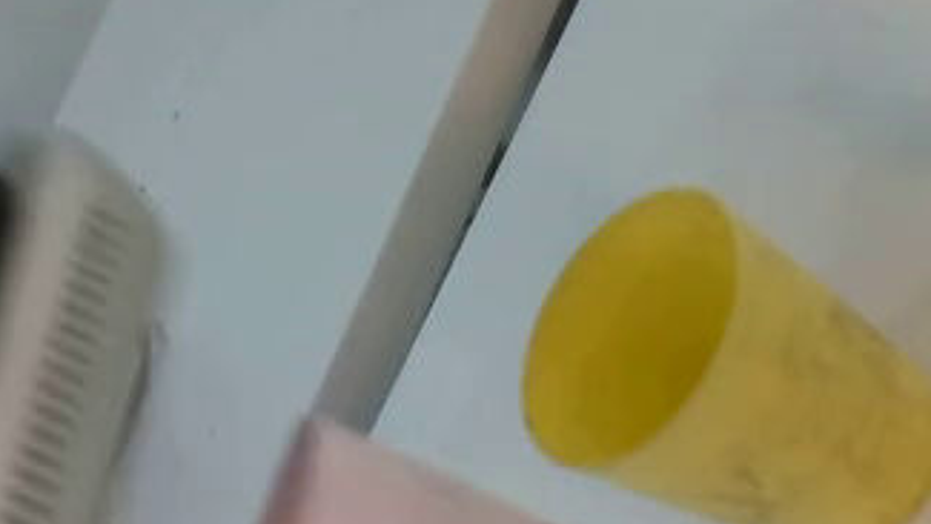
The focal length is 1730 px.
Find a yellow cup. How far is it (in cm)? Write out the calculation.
Location: (814, 405)
Endpoints: (695, 512), (788, 259)
Apparent size = sqrt((788 - 695)^2 + (512 - 259)^2) = 270 px
Real size ≈ 7.0 cm
Distance from the camera = focal length * real size / apparent size = 1730 * 7.0 / 270 = 44.9 cm
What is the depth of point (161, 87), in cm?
113.5
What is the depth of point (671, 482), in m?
0.427
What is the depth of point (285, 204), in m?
0.886
